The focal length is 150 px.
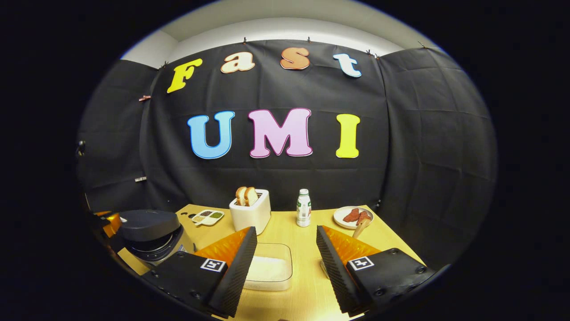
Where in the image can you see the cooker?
[149, 232]

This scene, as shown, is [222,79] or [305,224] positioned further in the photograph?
[222,79]

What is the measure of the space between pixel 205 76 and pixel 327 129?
92.2 cm

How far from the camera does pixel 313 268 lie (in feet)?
1.09

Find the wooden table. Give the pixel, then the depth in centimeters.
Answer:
[303, 249], 44.1 centimeters

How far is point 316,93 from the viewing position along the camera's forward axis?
78.9 centimetres

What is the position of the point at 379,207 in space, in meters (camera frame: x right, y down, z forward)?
(0.748, 0.387, 0.902)

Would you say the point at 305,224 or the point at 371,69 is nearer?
the point at 305,224

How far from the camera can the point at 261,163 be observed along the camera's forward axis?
82.4 centimetres

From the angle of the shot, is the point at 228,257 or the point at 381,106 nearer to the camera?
the point at 228,257

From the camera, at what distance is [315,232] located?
556mm

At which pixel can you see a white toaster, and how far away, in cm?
(250, 209), 49.9 cm

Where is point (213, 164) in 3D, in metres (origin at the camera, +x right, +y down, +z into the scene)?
(-0.435, 0.003, 0.791)

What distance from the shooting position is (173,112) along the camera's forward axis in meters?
0.69

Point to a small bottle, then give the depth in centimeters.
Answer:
(303, 207), 59.1 centimeters

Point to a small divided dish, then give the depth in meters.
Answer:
(207, 216), 0.609 meters

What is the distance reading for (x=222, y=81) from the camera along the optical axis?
2.337ft

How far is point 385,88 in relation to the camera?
2.544ft

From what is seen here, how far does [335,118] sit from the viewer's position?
2.685 feet

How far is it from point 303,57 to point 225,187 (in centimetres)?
114.1

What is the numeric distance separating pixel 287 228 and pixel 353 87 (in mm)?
1081

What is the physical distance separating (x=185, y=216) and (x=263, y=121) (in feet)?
2.52
